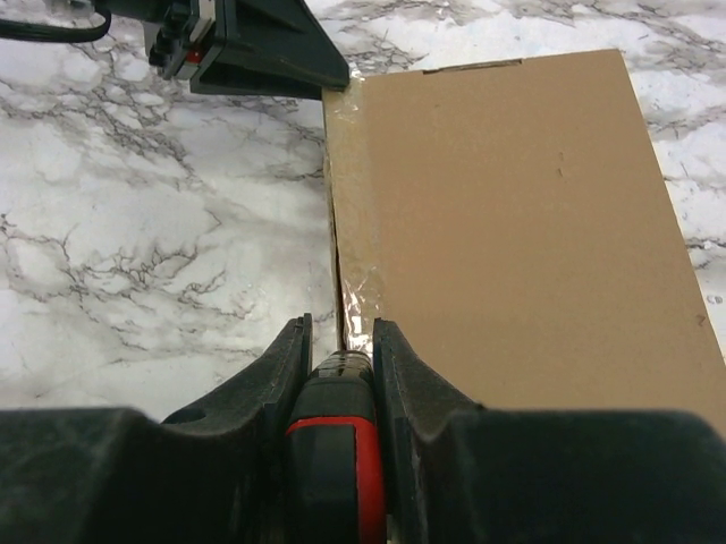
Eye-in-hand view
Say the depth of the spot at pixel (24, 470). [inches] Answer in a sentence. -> Seen from the camera, the spot at pixel (24, 470) lies at a depth of 1.2 in.
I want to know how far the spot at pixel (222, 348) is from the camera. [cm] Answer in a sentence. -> From the viewpoint of this photo, the spot at pixel (222, 348) is 28.3 cm away.
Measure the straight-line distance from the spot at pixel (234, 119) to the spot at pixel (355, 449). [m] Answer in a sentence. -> Taking depth into account, the spot at pixel (234, 119) and the spot at pixel (355, 449) are 0.305 m apart.
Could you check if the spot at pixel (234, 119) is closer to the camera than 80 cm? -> Yes.
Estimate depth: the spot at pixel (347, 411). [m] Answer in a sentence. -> The spot at pixel (347, 411) lies at roughly 0.090 m from the camera.
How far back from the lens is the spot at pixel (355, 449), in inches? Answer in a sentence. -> From the viewpoint of this photo, the spot at pixel (355, 449) is 3.3 in away.
